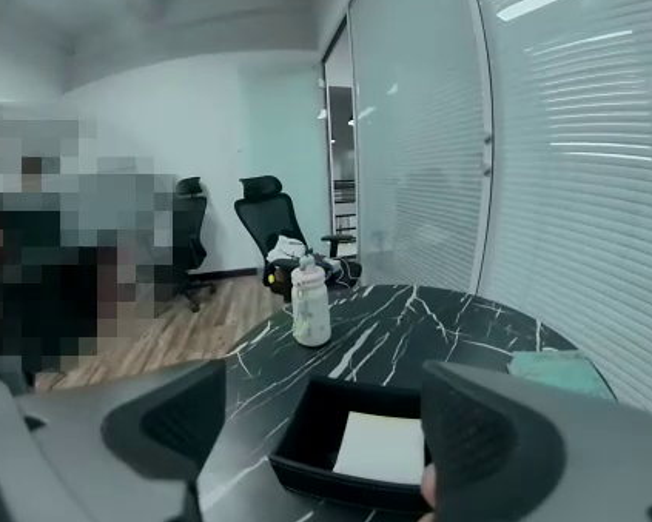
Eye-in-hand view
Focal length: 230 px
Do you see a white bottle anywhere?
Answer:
yes
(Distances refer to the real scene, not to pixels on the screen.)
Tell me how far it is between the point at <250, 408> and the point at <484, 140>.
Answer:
approximately 89.6 cm
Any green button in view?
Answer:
no
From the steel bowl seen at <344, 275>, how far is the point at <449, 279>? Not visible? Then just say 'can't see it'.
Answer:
can't see it
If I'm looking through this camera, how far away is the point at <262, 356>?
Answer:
approximately 47.7 cm
